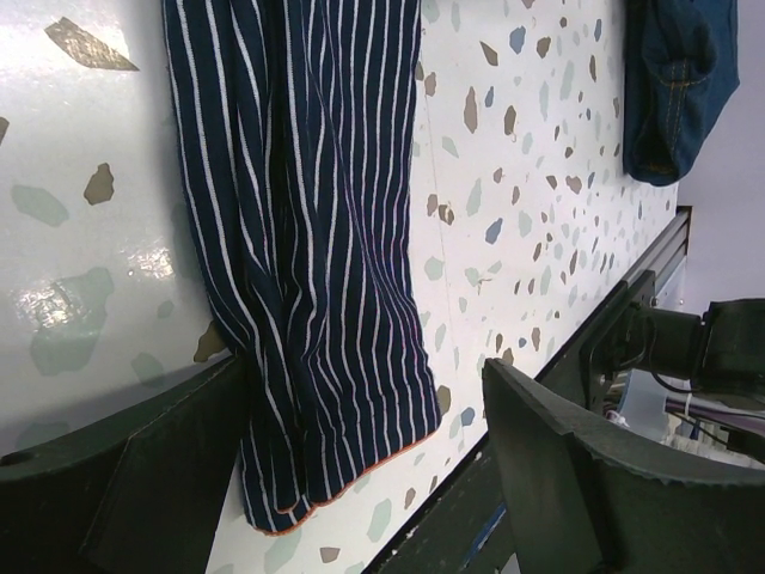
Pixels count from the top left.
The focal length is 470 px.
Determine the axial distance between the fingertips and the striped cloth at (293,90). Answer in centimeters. Roughly 3.6 cm ahead of the tips.
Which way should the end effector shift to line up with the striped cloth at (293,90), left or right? Hmm, left.
